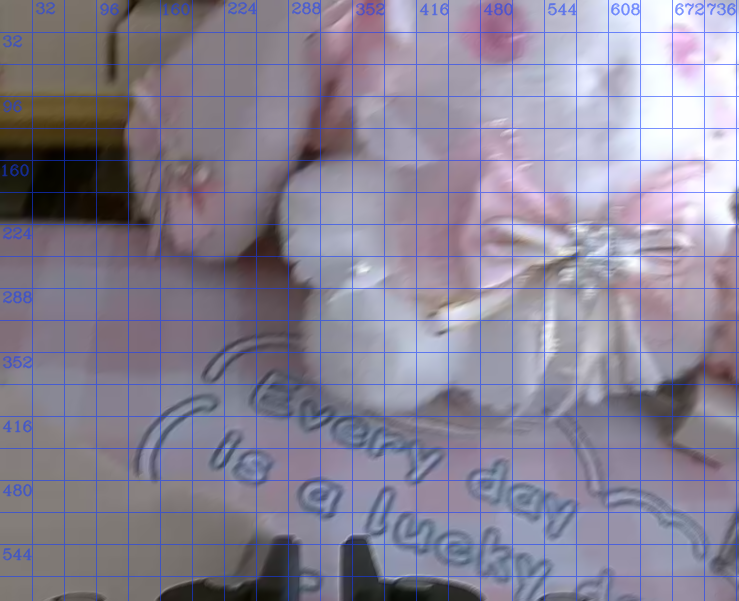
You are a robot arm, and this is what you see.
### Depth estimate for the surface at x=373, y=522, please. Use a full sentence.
The surface at x=373, y=522 has a depth from the camera of 19.4 cm.

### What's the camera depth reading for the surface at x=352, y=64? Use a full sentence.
The range from the camera to the surface at x=352, y=64 is 18.6 cm.

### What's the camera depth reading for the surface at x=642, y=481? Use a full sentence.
The camera is separated from the surface at x=642, y=481 by 22.4 cm.

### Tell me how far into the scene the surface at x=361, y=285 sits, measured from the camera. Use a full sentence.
The distance between the camera and the surface at x=361, y=285 comes out to 18.9 cm.

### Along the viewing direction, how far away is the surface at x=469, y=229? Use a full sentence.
The surface at x=469, y=229 is at a depth of 19.0 cm.

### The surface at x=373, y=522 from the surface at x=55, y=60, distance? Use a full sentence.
Measured in 3D, the distance from the surface at x=373, y=522 to the surface at x=55, y=60 is 23.0 cm.

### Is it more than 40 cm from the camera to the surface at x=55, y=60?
No

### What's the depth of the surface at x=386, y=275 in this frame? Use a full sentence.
The surface at x=386, y=275 lies at roughly 19.1 cm from the camera.

